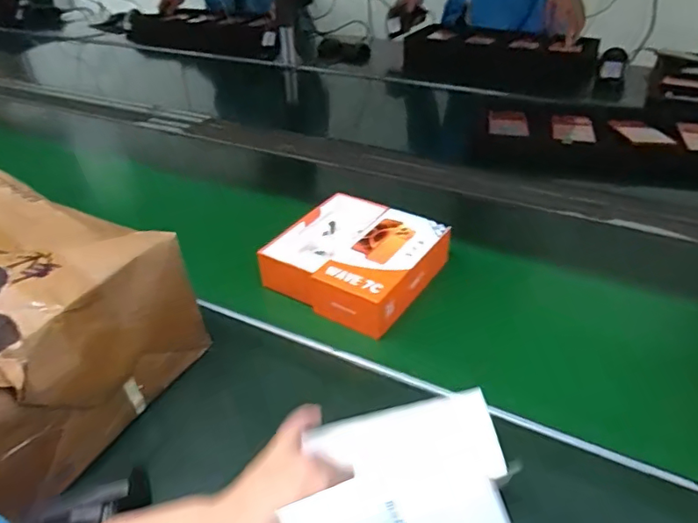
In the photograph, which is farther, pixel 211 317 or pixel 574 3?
pixel 574 3

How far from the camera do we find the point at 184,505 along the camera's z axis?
35.0 cm

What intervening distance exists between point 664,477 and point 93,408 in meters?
0.50

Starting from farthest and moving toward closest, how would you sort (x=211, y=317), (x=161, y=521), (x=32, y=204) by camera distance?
(x=211, y=317), (x=32, y=204), (x=161, y=521)

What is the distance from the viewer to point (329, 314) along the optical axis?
2.069ft

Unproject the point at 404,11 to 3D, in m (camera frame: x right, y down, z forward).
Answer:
(0.162, -0.731, 1.564)

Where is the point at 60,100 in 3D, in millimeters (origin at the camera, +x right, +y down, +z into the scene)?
(-724, -404, 1344)

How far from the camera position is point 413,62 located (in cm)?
156.1

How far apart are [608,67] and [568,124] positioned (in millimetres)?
346

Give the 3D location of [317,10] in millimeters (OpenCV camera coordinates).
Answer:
(-117, -933, 1992)

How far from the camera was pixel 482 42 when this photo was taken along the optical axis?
1487mm

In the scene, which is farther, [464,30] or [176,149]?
[464,30]

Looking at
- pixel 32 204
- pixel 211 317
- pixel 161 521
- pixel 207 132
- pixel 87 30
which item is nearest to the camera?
pixel 161 521

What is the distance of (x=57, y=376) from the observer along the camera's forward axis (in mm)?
435

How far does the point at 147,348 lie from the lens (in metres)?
0.52

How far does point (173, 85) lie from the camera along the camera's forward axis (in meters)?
2.17

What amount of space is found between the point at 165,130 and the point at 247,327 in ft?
2.25

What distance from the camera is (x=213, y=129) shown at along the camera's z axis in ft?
3.65

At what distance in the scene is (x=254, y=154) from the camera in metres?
1.05

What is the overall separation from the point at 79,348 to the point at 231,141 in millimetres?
702

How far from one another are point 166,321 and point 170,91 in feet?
6.30

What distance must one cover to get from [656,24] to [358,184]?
34.82 inches
